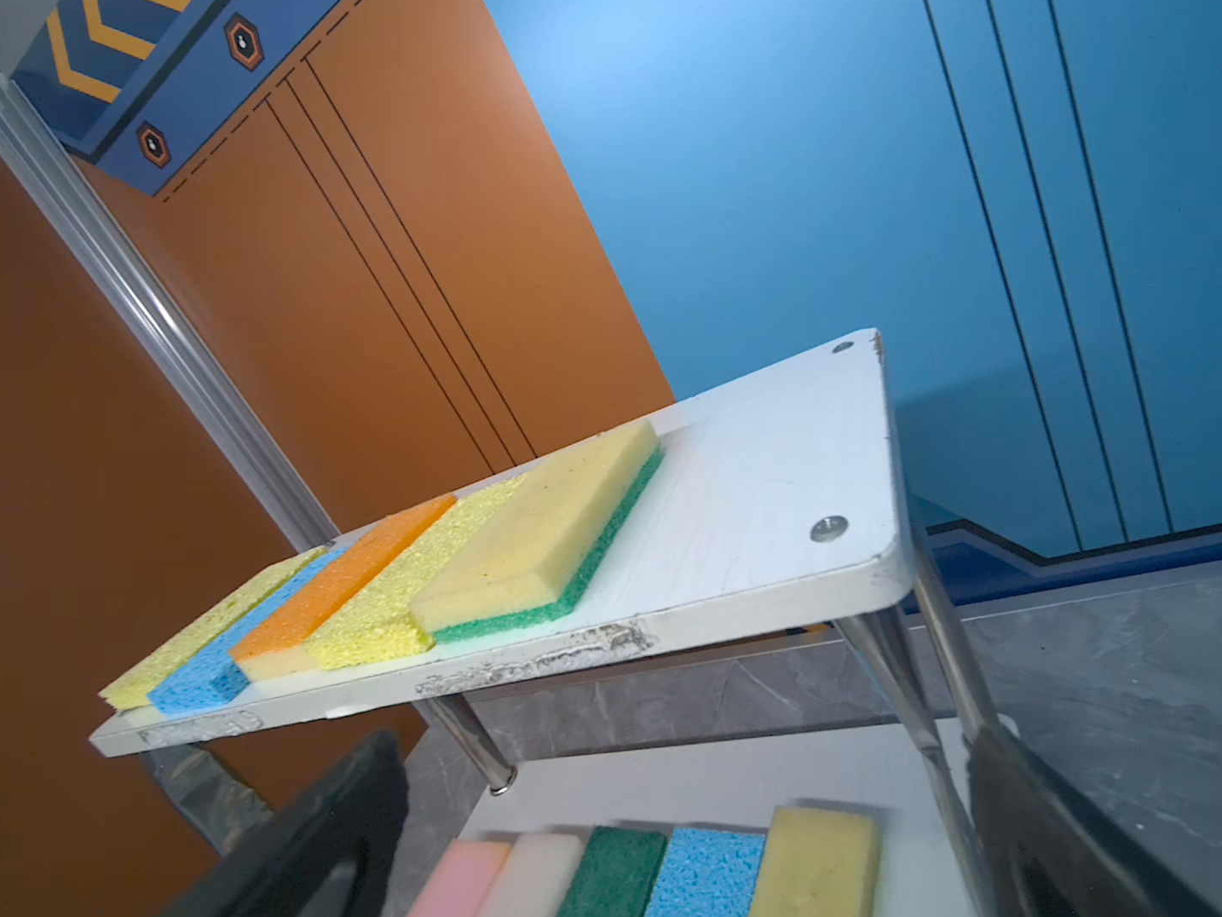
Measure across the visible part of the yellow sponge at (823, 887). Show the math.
Actual span: about 7.1 cm
Edges: (756, 879), (873, 893)
Apparent span = sqrt((873 - 756)^2 + (893 - 879)^2) = 118 px
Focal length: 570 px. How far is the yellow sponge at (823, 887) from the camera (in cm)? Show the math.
Distance = focal length * actual span / apparent span = 570 * 7.1 / 118 = 34.3 cm
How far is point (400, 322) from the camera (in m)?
0.68
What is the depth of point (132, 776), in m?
0.63
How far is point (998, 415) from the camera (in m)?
0.53
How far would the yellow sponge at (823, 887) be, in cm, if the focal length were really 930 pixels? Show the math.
Distance = focal length * actual span / apparent span = 930 * 7.1 / 118 = 56.0 cm
